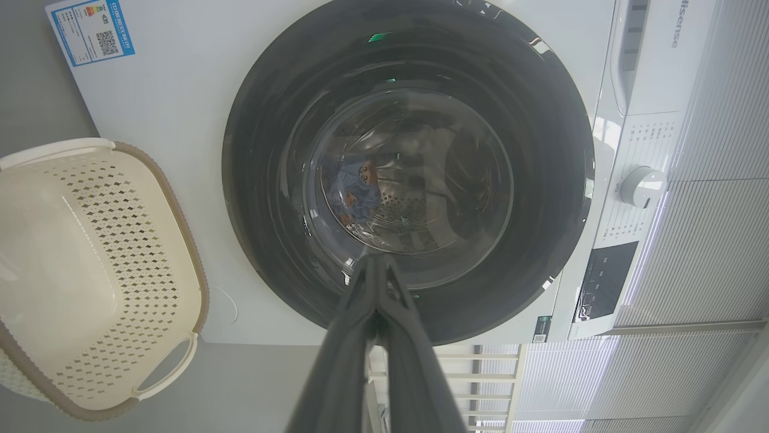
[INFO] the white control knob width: 2.1 in.
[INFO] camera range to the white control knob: 14.1 in.
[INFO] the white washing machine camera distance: 13.1 in.
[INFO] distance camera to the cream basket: 16.1 in.
